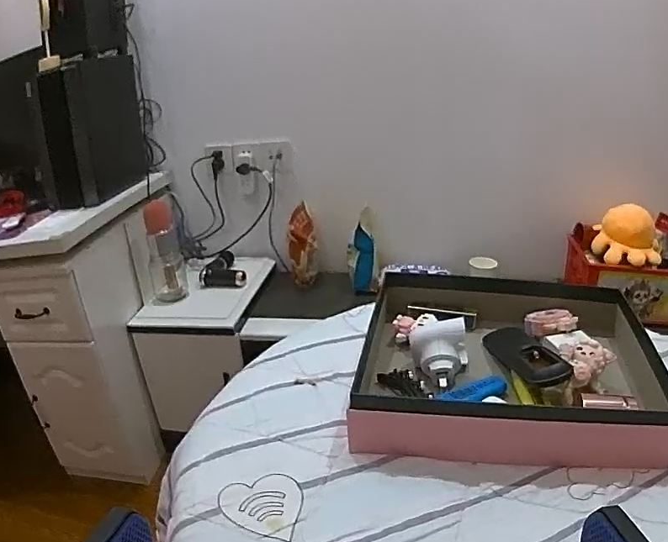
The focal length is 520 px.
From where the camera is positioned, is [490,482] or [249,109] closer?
[490,482]

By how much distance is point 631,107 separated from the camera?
3.862 feet

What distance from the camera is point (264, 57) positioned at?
130.4cm

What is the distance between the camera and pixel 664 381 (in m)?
0.383

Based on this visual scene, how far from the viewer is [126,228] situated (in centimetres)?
123.7

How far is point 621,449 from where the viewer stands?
350mm

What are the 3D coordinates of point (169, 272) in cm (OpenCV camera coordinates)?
(-42.0, -0.5, 128.5)

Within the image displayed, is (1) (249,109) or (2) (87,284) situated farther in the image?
(1) (249,109)

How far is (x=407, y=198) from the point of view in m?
1.395

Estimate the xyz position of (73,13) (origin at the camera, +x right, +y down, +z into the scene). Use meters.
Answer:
(-0.626, -0.651, 1.037)

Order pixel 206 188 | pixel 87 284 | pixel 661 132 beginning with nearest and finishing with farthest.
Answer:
pixel 87 284 < pixel 661 132 < pixel 206 188

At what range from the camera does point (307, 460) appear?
396 millimetres

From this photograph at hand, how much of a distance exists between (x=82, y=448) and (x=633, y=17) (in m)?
1.874

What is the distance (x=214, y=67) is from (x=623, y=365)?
124.8cm

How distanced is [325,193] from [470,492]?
114.8 cm

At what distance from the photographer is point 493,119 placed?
127.0 cm

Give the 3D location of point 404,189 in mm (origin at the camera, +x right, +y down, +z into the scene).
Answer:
(187, -224, 1388)

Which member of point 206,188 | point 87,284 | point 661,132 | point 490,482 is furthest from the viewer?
point 206,188

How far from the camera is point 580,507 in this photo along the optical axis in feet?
1.072

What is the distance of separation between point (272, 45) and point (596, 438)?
1245mm

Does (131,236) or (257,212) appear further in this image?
(257,212)

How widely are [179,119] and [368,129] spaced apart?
53.5 centimetres

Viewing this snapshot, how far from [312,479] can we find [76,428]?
110.1 centimetres
